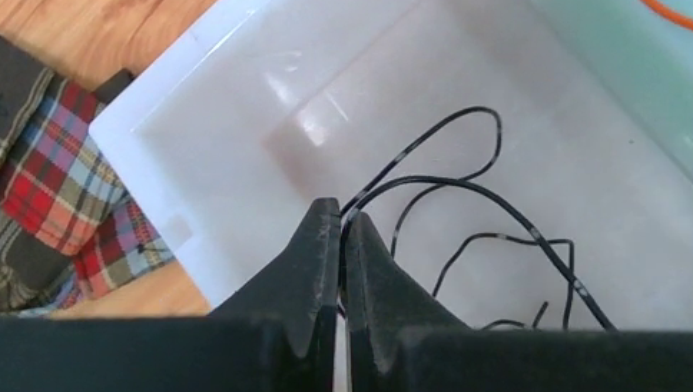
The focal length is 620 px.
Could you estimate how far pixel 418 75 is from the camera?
0.203 metres

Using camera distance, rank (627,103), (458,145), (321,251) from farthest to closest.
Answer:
(458,145) → (627,103) → (321,251)

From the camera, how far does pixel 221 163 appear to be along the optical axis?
0.163 meters

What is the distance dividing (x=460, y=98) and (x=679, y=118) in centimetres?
7.0

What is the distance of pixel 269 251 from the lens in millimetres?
161

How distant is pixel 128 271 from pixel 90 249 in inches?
0.72

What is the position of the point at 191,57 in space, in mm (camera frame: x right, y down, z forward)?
(-36, -32, 142)

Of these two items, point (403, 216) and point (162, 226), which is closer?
point (162, 226)

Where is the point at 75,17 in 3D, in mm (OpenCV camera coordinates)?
(-108, -71, 239)

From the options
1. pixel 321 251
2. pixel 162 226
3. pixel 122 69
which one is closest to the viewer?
pixel 321 251

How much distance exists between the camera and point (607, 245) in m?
0.192

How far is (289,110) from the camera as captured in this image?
0.211 meters

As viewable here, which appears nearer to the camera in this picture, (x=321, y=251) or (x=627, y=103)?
(x=321, y=251)

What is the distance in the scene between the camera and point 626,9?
11.9cm

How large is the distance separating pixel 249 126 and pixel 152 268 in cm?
7.6

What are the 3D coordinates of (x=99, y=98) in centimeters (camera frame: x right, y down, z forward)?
(-9.3, -3.7, 22.9)

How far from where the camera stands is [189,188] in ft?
0.484

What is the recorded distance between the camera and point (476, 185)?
20.1cm

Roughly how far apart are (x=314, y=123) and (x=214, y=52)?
0.074 m

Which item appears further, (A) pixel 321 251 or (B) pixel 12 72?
(B) pixel 12 72

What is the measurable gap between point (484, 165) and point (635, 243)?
51mm

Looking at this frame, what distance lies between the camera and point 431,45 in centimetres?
20.2

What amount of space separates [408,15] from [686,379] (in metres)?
0.183
